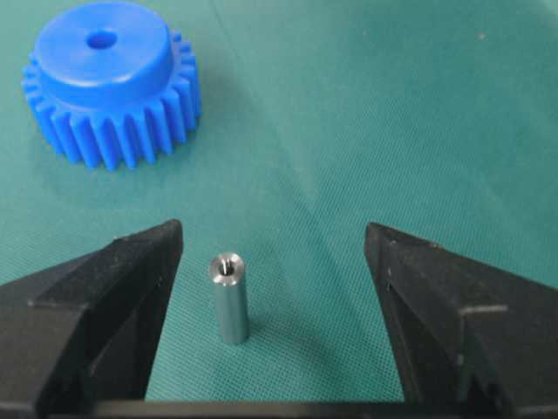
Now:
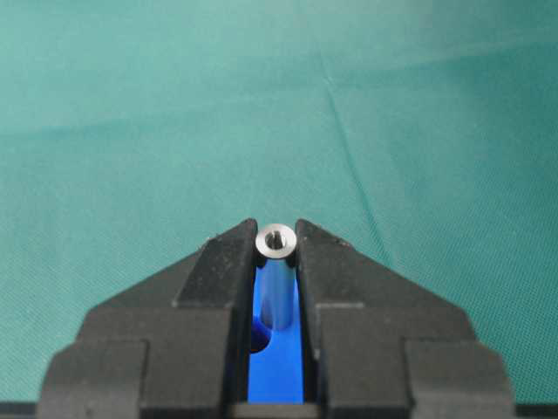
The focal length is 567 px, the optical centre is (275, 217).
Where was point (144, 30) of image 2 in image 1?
out of view
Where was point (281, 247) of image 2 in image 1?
moved
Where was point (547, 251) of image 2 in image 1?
[355, 22]
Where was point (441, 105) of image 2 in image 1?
out of view
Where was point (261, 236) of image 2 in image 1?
moved
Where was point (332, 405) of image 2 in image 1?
on the gripper
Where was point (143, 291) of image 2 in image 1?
on the gripper
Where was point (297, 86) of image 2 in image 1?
out of view
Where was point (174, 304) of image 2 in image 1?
on the gripper
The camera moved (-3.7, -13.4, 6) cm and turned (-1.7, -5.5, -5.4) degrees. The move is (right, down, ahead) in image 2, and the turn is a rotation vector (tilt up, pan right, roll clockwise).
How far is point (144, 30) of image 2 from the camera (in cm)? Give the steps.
Match in image 1: out of view, so can't triangulate
Estimated depth ~ 35.4 cm
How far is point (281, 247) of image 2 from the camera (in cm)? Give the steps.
Match in image 1: it moved, so can't triangulate
Estimated depth ~ 14.5 cm
